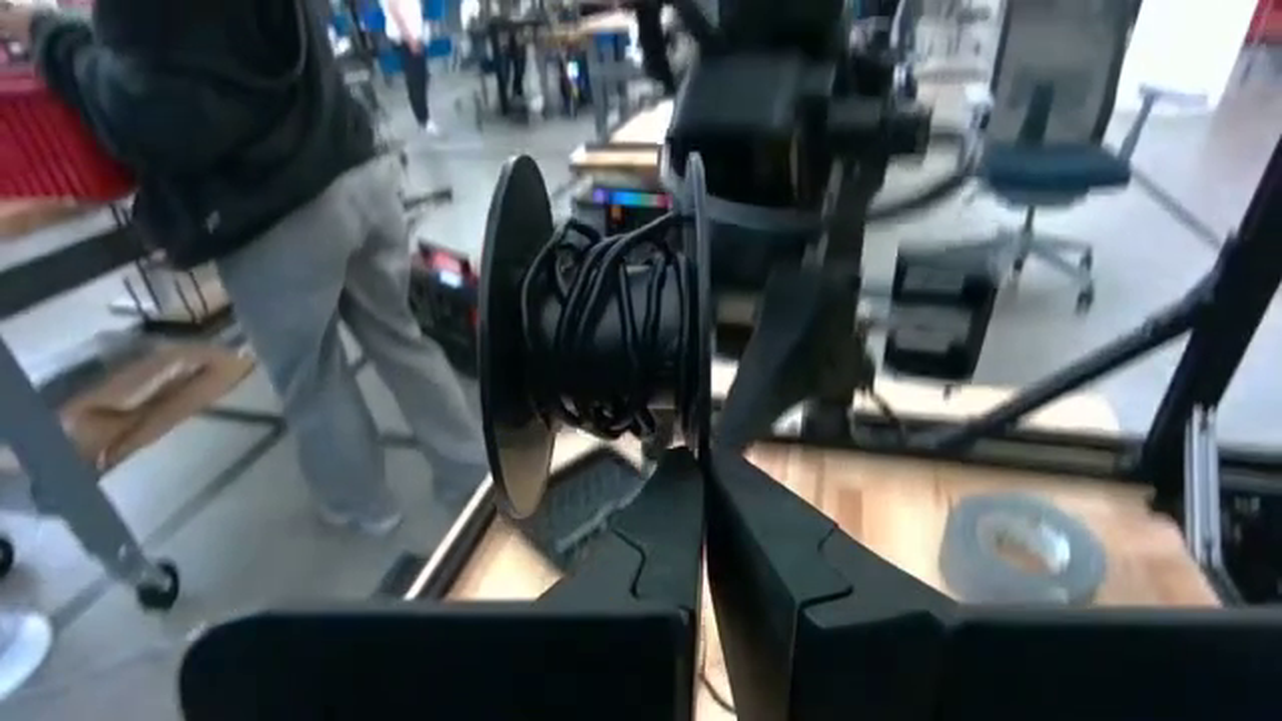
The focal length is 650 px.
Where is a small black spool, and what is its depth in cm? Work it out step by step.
Position in the image: (593, 339)
Opposite edges: (479, 336), (710, 336)
Apparent size = 710 - 479 = 231 px
True size ~ 4.0 cm
Distance = focal length * true size / apparent size = 650 * 4.0 / 231 = 11.3 cm
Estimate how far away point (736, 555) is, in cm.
8.4
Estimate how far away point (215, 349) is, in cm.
187.3
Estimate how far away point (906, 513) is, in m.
0.72
